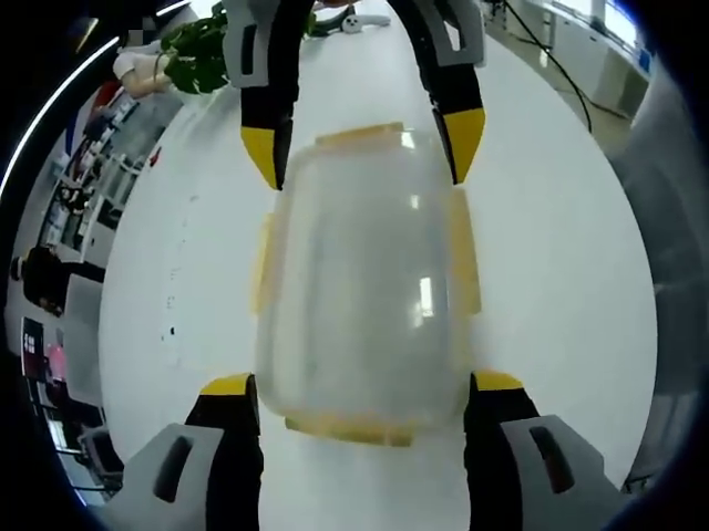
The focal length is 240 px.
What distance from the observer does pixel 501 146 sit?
0.188 meters

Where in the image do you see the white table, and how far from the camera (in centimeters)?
(554, 276), 14.3 centimeters

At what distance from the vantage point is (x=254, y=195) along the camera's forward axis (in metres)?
0.252

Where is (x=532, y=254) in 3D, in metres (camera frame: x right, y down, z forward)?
(0.139, -0.009, 0.153)

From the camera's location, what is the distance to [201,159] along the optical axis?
0.339 metres

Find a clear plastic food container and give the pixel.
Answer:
[361, 288]

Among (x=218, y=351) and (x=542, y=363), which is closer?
(x=542, y=363)

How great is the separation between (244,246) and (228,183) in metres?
0.122

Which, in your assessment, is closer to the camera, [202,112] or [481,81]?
[481,81]

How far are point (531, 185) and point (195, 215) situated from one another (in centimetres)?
42.2

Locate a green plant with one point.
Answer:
[194, 50]

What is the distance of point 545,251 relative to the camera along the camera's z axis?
0.493ft

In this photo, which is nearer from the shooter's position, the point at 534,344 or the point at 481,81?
the point at 534,344

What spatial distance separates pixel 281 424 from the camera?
163mm

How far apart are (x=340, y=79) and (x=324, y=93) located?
0.156 feet

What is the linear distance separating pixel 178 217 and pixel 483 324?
0.436 metres

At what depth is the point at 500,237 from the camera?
16.5cm

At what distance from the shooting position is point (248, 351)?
0.192 metres

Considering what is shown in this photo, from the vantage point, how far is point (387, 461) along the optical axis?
0.437ft

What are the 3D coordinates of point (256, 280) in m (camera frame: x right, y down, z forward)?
(-0.100, 0.014, 0.211)
